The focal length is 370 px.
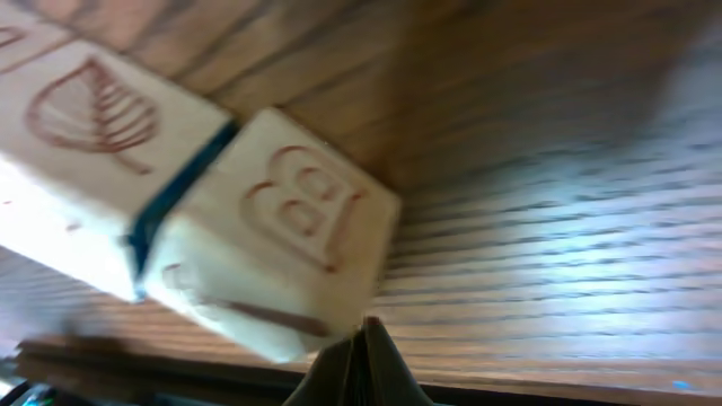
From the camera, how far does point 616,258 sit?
68 mm

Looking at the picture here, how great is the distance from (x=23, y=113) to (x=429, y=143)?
0.065 meters

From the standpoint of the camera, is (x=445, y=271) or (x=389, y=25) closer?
(x=389, y=25)

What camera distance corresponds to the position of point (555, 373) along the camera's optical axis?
0.102 metres

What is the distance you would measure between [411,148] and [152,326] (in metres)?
0.183

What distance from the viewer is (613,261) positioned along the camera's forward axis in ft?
0.223

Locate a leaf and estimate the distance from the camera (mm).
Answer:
(90, 113), 60 mm

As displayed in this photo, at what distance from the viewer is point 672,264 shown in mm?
65

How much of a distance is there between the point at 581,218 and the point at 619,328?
0.126 ft

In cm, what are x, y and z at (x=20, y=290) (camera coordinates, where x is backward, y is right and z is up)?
(-21.6, -20.0, -5.3)

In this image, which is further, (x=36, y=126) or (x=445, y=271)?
(x=445, y=271)

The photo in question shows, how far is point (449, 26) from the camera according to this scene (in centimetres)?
4.9

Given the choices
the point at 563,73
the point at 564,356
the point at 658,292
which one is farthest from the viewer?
the point at 564,356

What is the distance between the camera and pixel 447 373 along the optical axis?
0.405ft

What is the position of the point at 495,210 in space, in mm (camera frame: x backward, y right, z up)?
(-68, 26, -2)

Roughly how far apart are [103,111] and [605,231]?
3.51 inches

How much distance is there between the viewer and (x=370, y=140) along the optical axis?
0.215ft

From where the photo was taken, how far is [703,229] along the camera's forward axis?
0.058 metres
